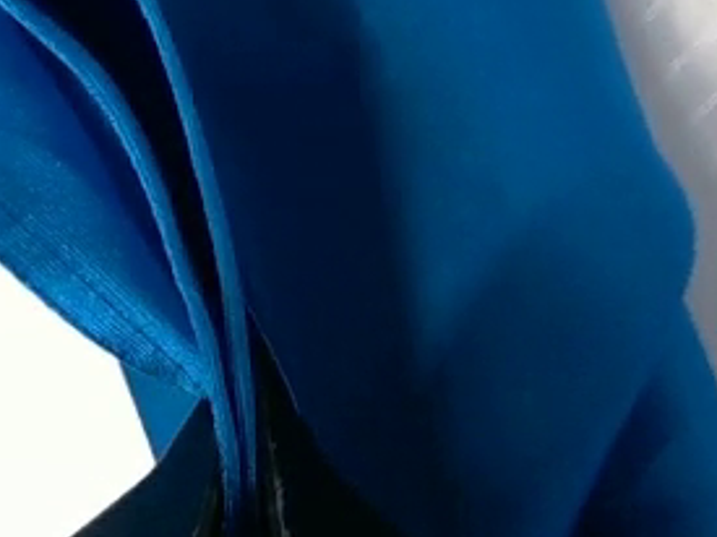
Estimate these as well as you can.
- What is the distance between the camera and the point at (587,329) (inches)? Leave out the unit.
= 5.1
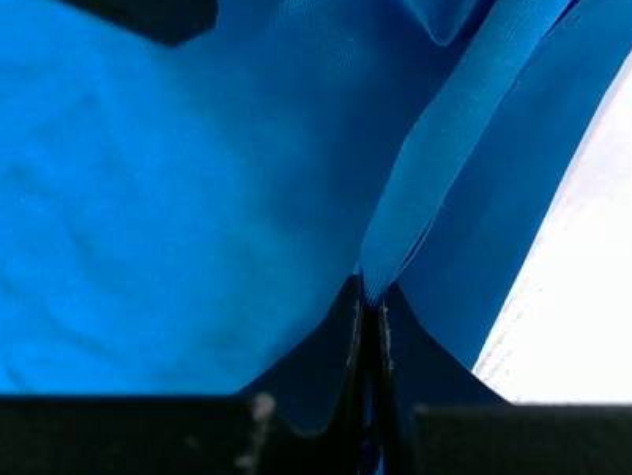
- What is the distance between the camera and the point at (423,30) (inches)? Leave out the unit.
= 6.1
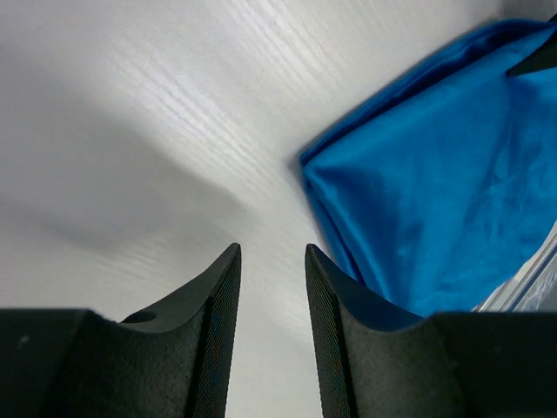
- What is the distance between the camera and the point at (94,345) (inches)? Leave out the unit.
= 1.4
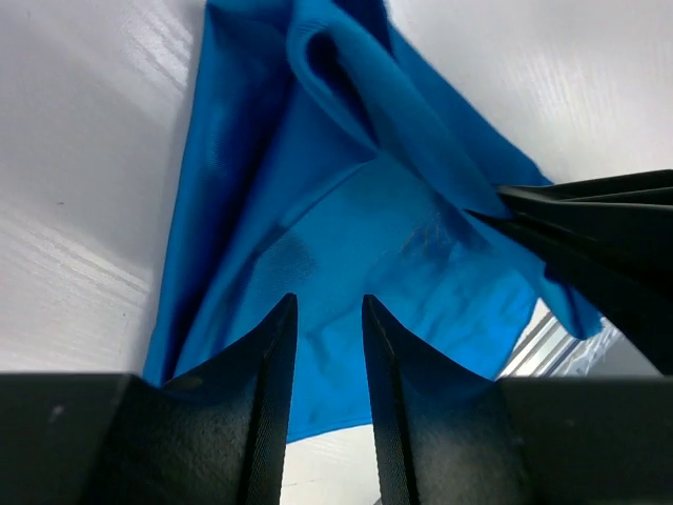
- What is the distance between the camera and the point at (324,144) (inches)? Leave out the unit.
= 6.2
